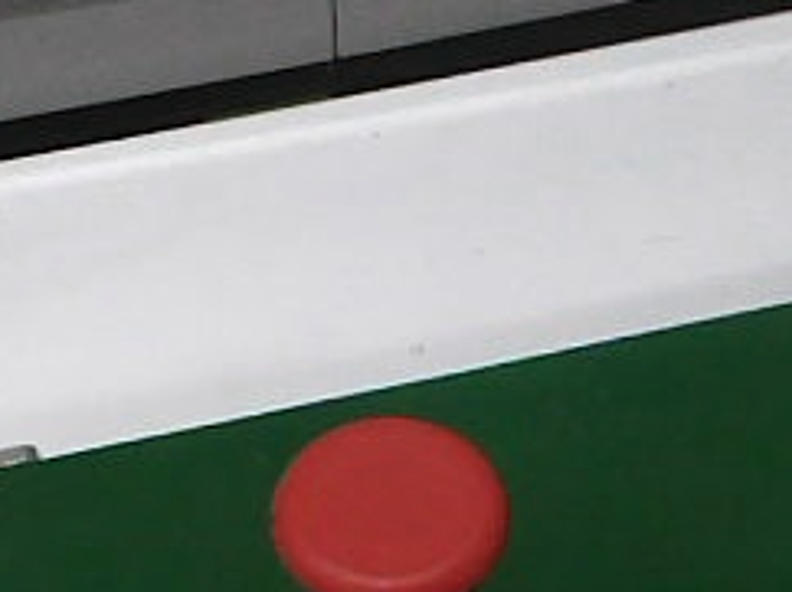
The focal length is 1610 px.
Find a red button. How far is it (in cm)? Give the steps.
Location: (394, 515)
Endpoints: (276, 516), (508, 516)
Span in pixels = 508 - 276 = 232 px
Physical span ≈ 3.8 cm
Distance = focal length * physical span / span in pixels = 1610 * 3.8 / 232 = 26.4 cm
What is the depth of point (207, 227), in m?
0.51
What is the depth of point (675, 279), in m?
0.47
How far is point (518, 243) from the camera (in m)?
0.49
